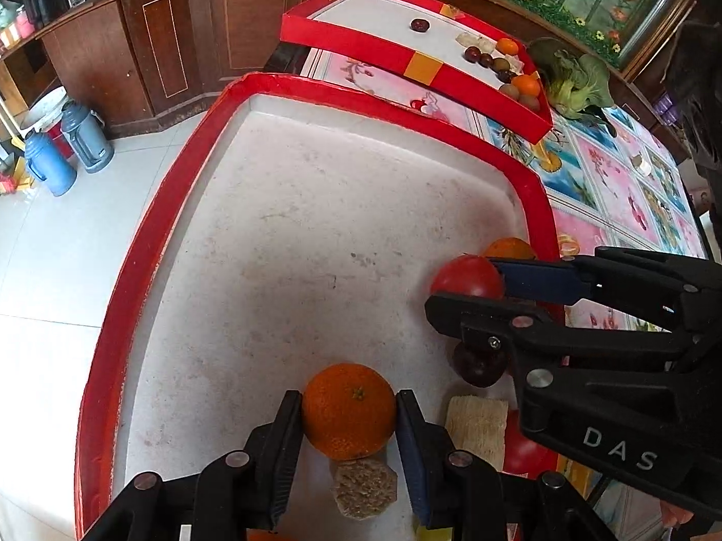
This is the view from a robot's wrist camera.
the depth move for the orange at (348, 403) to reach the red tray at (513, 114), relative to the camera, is farther
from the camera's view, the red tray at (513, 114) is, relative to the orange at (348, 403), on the right.
